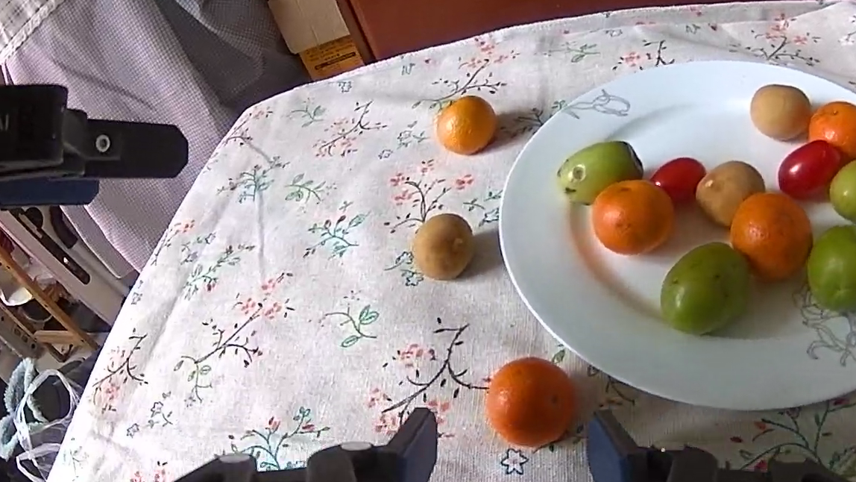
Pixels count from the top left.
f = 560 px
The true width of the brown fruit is 3 centimeters.
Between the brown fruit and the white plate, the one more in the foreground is the brown fruit.
